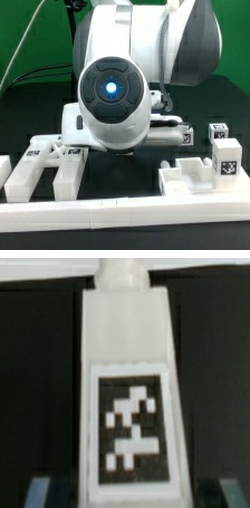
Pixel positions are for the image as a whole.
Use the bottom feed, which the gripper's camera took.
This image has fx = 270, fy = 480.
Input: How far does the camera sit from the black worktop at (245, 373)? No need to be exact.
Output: approx. 5in
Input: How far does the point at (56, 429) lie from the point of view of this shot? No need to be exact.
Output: approx. 4in
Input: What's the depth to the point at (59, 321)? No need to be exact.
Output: approx. 5in
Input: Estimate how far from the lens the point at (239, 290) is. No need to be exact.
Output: approx. 5in
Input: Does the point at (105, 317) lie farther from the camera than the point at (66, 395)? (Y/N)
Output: N
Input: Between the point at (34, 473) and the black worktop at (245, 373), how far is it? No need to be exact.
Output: approx. 4in
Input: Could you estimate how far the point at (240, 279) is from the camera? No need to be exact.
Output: approx. 5in
